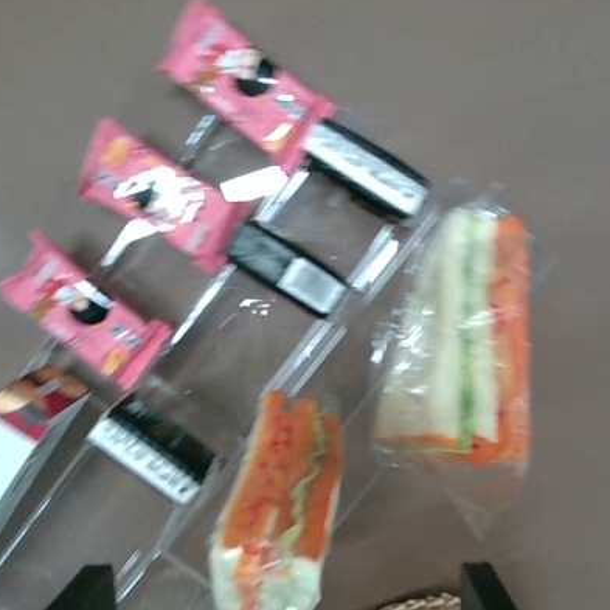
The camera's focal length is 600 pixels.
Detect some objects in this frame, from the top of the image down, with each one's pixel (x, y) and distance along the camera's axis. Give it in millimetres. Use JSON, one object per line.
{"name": "pink snack packet", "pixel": [120, 173], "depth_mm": 412}
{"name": "wrapped sandwich", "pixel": [457, 384], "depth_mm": 276}

